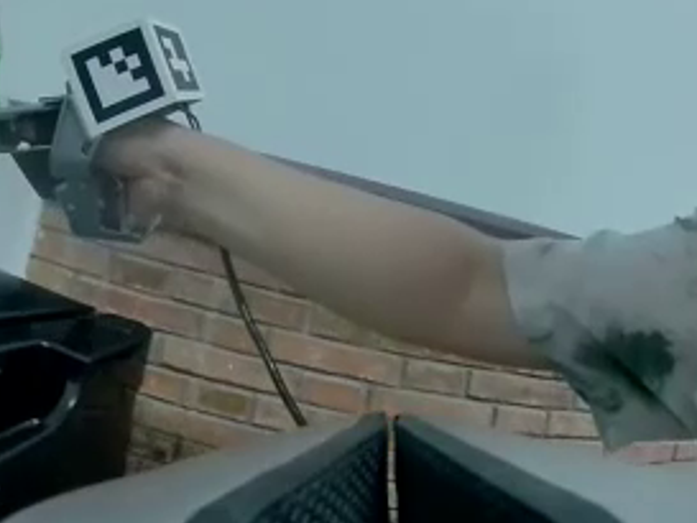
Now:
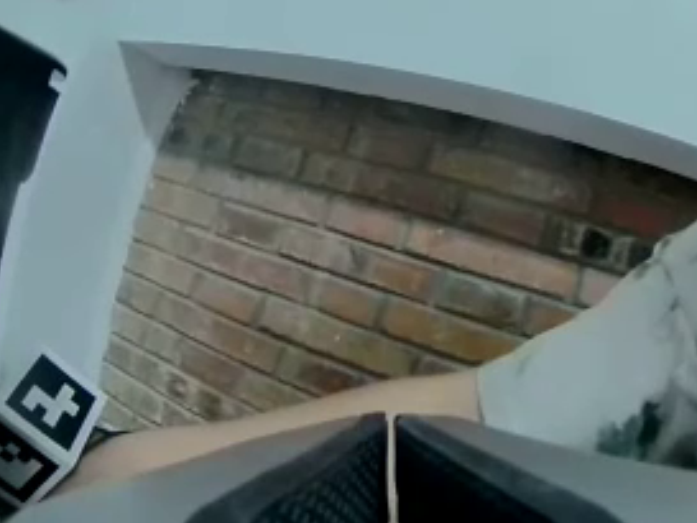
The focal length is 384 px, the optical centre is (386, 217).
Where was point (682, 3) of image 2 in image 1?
[503, 100]
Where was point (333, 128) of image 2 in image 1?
hidden
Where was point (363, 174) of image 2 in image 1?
hidden
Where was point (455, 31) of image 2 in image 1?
[323, 125]
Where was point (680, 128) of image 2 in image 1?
[490, 203]
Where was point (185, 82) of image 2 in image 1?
hidden
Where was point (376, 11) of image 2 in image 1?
[258, 102]
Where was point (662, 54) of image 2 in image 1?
[482, 145]
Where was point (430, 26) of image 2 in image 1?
[302, 119]
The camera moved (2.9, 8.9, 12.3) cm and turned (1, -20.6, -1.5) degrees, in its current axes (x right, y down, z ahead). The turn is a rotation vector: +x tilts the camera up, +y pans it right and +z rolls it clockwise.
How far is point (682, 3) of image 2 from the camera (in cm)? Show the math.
Match in image 1: (503, 100)
Lens distortion: too large to triangulate
Depth ≈ 36.4 cm
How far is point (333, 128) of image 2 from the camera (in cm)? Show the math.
Match in image 1: hidden, so can't triangulate
Depth ≈ 57.7 cm
